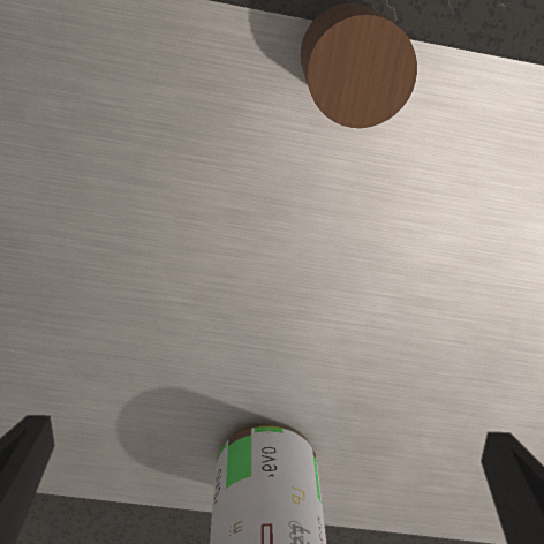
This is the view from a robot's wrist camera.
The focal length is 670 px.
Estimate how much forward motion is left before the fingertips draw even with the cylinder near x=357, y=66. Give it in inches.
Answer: Around 7.8 in
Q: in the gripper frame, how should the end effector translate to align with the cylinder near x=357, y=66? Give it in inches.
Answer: 1.3 in right, 1.0 in up
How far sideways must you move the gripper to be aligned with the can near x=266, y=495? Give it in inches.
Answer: 0.3 in left
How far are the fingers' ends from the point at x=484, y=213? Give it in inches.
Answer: Around 11.1 in
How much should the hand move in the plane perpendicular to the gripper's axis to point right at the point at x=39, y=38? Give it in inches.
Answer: 4.5 in left, 1.2 in up
